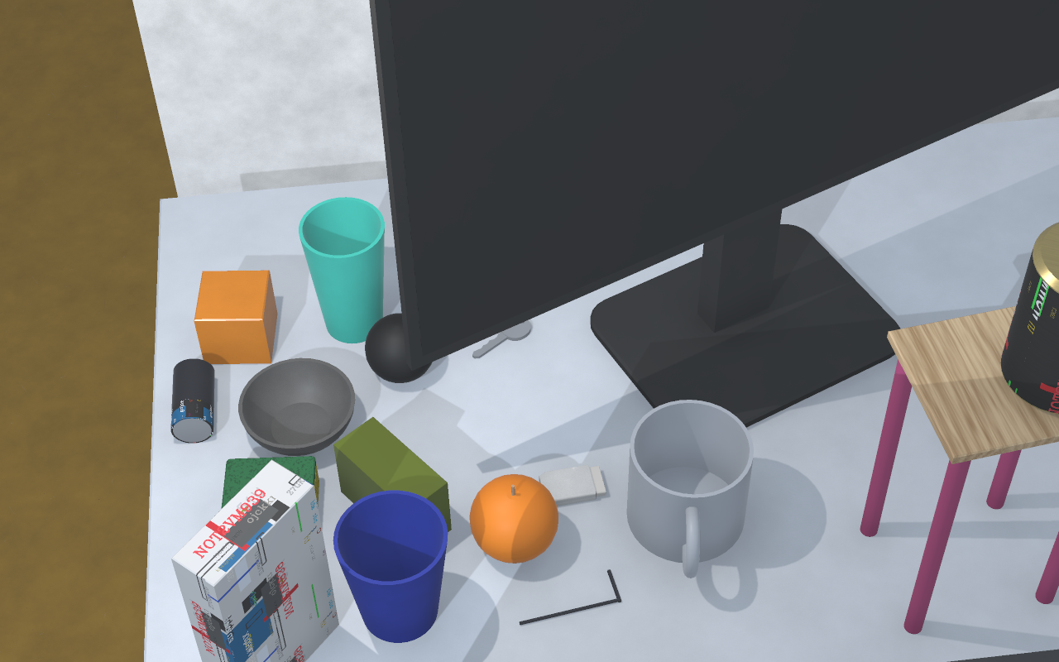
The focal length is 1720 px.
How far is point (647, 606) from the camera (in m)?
1.26
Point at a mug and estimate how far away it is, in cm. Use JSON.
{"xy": [688, 465], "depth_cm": 133.7}
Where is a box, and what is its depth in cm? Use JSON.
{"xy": [260, 574], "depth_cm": 111.8}
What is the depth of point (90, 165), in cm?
292.8
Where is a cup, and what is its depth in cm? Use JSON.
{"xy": [393, 553], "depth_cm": 125.6}
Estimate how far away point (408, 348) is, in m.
1.22
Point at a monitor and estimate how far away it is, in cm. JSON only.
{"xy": [670, 162], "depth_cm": 122.6}
